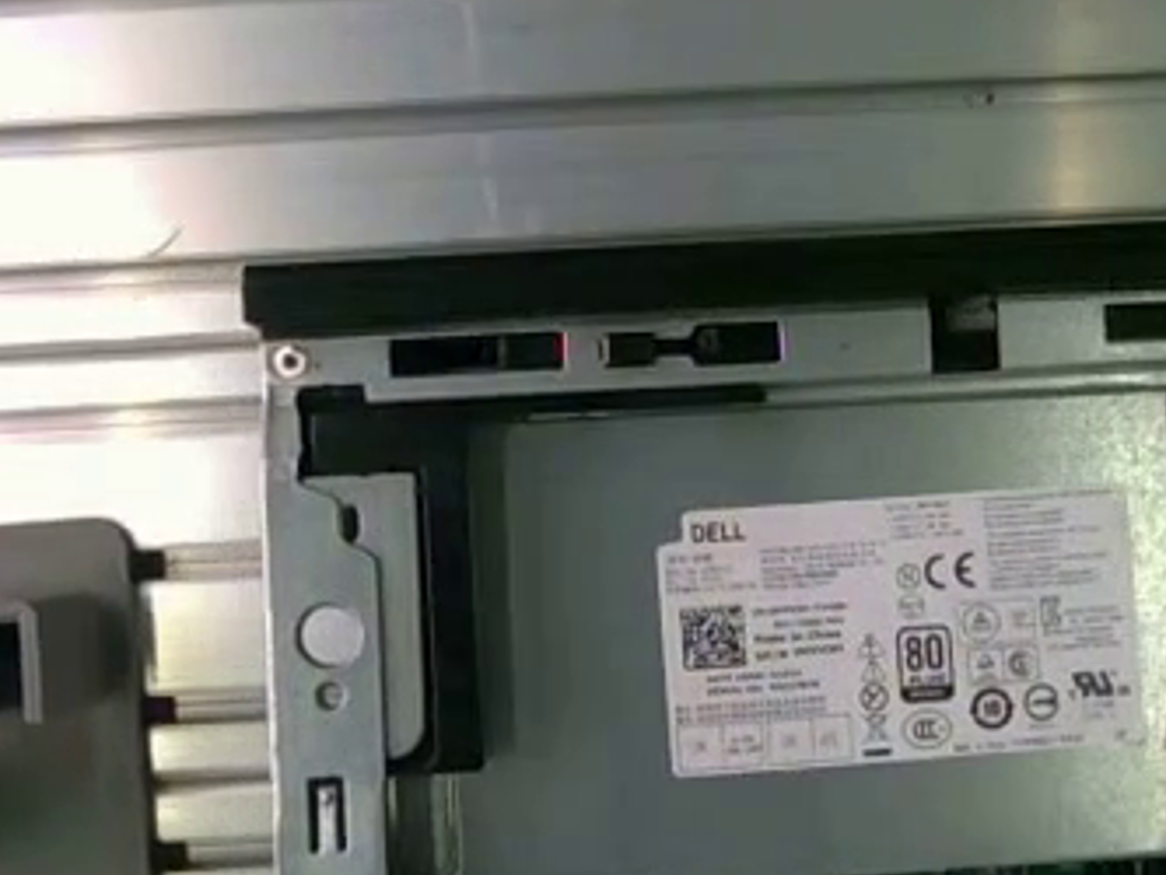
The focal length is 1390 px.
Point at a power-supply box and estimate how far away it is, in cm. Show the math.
Position in the image: (891, 635)
Edges: (797, 389), (830, 874)
Size in the image = sqrt((830 - 797)^2 + (874 - 389)^2) = 486 px
Physical size ≈ 7.8 cm
Distance from the camera = focal length * physical size / size in the image = 1390 * 7.8 / 486 = 22.3 cm
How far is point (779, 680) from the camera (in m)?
0.223
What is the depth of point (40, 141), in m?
0.380
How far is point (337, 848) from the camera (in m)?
0.205
